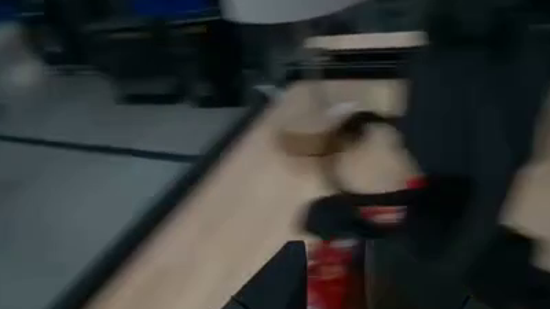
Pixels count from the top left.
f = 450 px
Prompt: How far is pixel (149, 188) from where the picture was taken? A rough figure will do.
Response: 7ft.

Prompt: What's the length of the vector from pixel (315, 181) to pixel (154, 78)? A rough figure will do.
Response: Straight line: 9ft.

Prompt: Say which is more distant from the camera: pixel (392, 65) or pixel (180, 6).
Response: I'd go with pixel (180, 6).

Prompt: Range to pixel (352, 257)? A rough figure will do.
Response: That's 1ft.

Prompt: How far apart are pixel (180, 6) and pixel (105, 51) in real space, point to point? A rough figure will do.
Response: Roughly 2ft.

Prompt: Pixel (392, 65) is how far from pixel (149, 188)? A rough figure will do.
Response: It's about 6ft.

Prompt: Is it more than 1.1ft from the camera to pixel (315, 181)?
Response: yes

